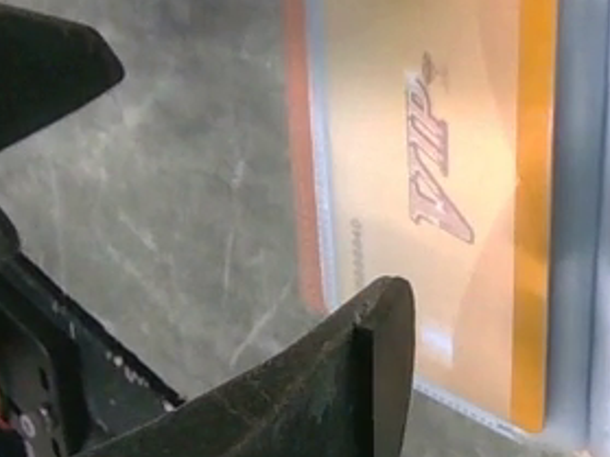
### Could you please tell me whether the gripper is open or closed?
It is open.

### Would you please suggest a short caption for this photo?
Robot gripper beside a golden VIP card

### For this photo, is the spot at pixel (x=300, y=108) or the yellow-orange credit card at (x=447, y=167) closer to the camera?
the yellow-orange credit card at (x=447, y=167)

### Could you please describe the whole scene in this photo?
A dark two-fingered gripper reaches in from the left and bottom edges over a scuffed grey surface. To the right is a yellow-orange card with large sideways lettering that appears to read VIP, in what looks like a clear plastic sleeve or holder. The image is somewhat blurry.

